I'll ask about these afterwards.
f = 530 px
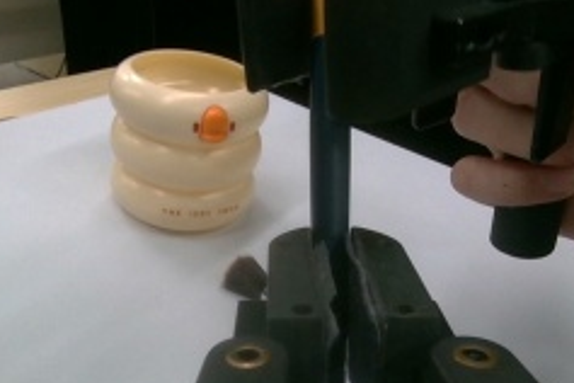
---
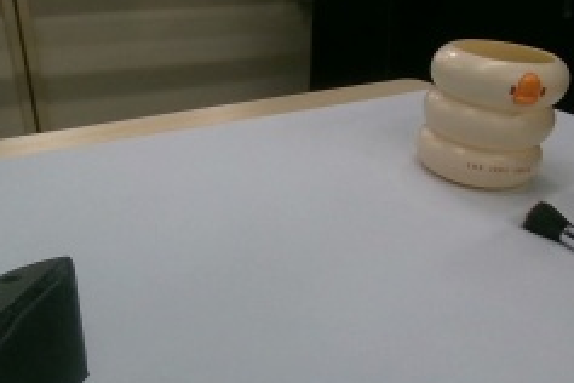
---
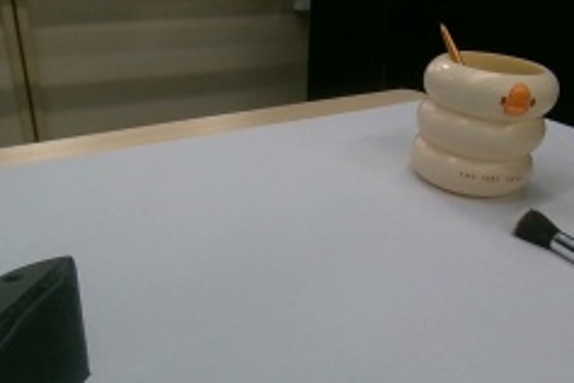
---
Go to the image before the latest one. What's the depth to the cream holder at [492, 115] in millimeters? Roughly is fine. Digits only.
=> 386
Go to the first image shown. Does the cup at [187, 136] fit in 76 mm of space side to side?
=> No
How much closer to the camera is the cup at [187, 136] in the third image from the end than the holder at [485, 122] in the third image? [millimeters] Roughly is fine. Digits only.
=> 81
